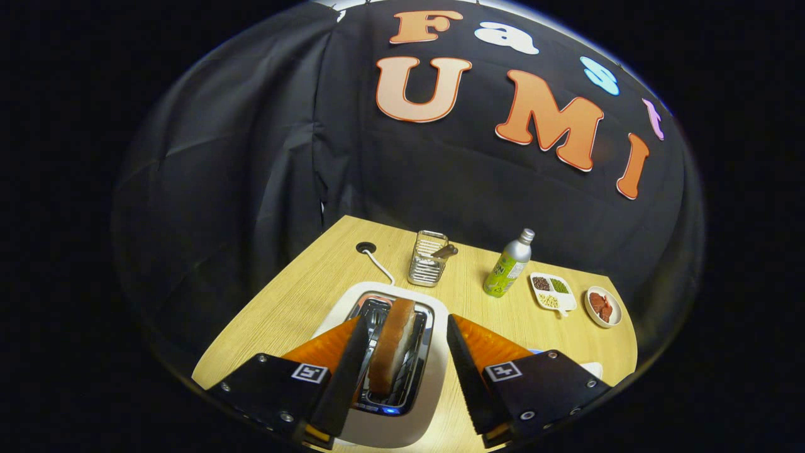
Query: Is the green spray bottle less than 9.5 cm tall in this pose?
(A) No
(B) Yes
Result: (A) No
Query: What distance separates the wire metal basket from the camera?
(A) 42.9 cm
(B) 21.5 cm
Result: (A) 42.9 cm
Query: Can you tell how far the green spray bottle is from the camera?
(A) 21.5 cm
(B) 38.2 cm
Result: (B) 38.2 cm
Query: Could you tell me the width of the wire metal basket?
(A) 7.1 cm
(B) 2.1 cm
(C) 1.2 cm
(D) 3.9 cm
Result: (A) 7.1 cm
